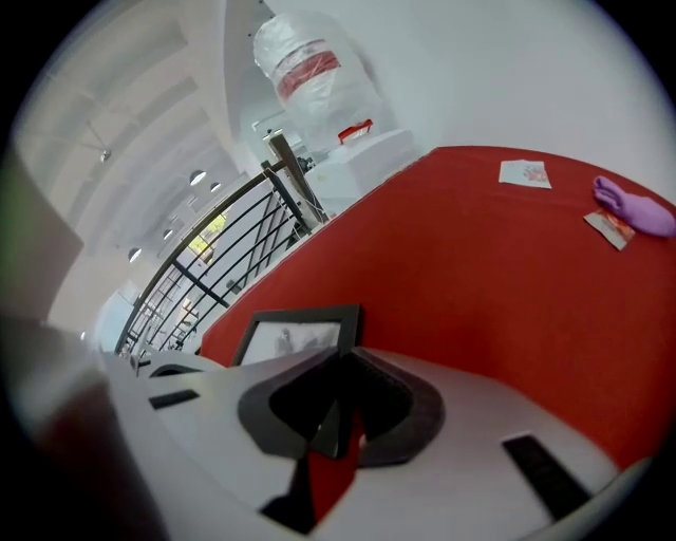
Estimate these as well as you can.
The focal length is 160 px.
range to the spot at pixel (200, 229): 130.5 centimetres.
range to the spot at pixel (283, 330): 15.4 centimetres.
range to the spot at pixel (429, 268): 14.4 centimetres.
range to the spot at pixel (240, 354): 15.6 centimetres.
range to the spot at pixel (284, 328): 15.5 centimetres.
